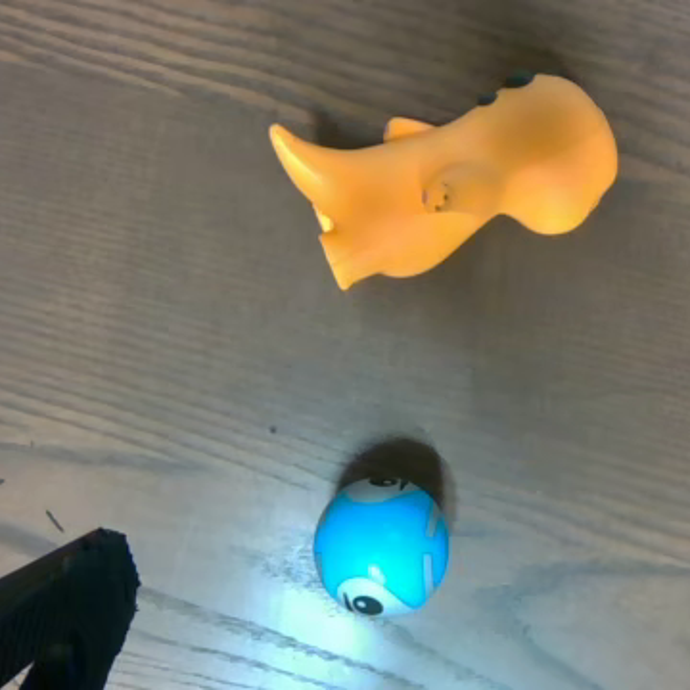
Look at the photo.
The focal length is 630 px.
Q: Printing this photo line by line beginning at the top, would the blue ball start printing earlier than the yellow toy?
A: No
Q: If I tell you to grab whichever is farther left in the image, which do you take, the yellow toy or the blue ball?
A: The blue ball
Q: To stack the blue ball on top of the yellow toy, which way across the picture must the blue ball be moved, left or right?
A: Right
